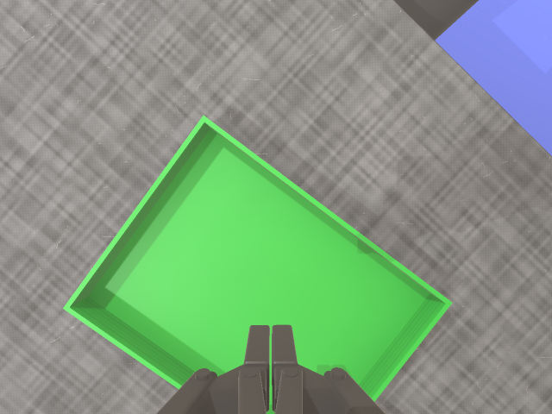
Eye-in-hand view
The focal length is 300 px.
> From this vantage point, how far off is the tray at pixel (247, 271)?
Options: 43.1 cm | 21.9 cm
21.9 cm
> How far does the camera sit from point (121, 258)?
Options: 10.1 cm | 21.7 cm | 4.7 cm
21.7 cm
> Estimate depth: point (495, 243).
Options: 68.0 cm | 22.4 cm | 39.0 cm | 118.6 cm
22.4 cm
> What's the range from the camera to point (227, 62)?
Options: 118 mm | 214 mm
214 mm
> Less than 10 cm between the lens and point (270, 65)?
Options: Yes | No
No
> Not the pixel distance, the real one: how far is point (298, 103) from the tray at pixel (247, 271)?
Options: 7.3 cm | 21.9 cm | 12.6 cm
12.6 cm
